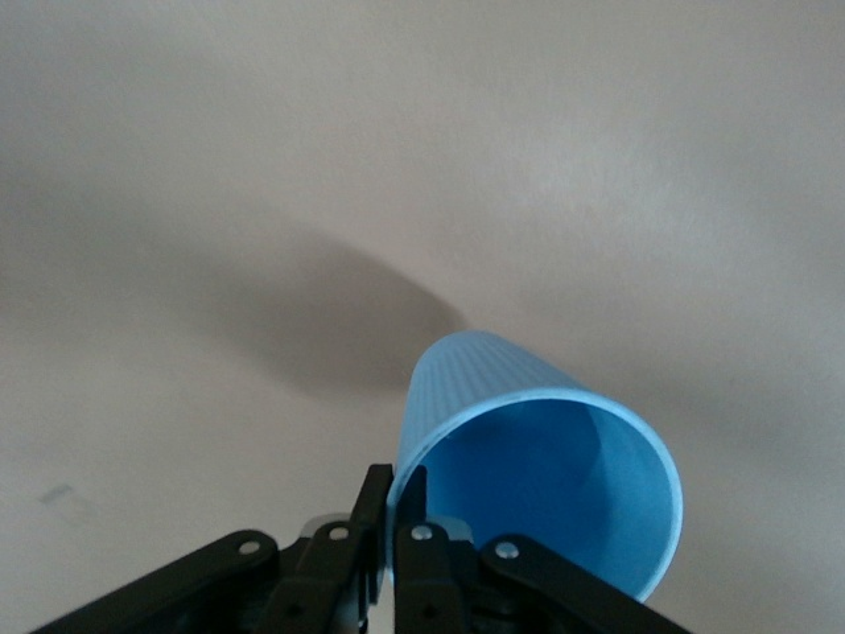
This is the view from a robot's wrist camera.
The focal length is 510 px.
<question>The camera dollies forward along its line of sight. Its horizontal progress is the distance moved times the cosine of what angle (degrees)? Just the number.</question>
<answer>71</answer>
